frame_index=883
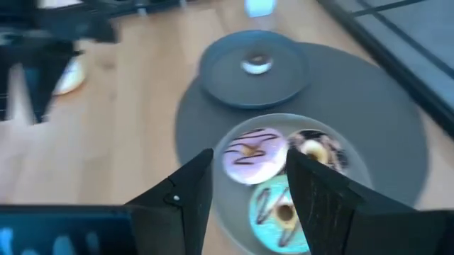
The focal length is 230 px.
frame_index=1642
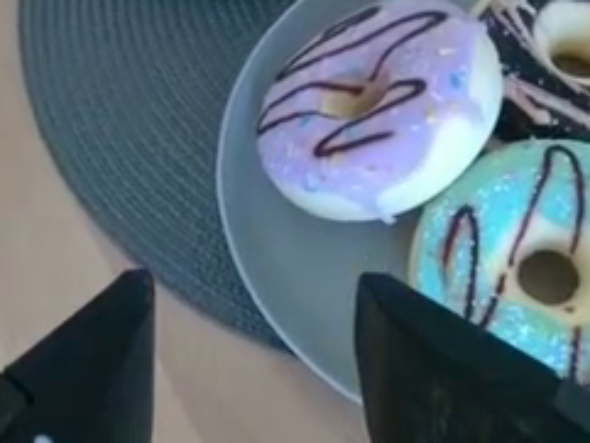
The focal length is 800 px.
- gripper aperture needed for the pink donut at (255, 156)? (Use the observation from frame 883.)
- about 84 millimetres
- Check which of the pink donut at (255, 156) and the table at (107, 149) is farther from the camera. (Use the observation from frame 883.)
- the table
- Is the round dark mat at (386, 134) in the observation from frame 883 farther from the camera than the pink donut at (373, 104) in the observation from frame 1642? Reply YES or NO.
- YES
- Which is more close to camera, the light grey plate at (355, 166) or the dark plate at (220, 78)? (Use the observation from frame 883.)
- the light grey plate
